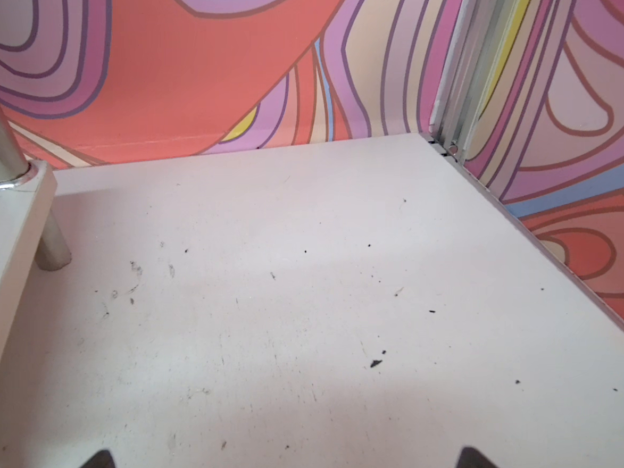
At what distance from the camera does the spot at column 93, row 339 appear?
~0.203 metres
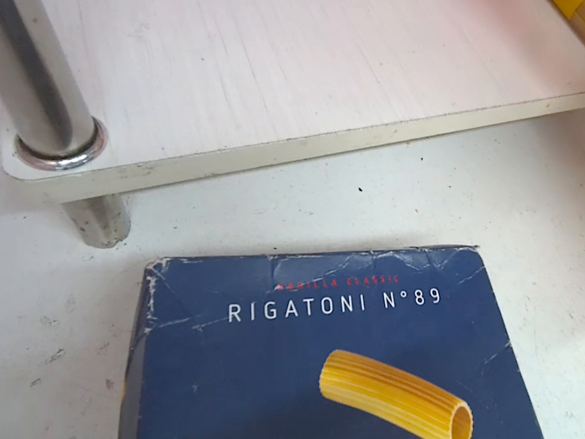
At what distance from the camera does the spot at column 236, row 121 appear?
~0.232 metres
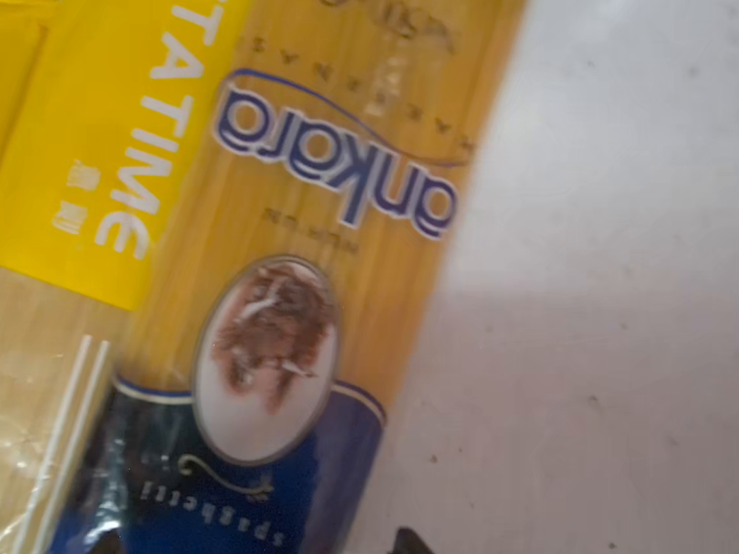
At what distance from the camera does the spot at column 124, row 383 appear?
~0.110 metres
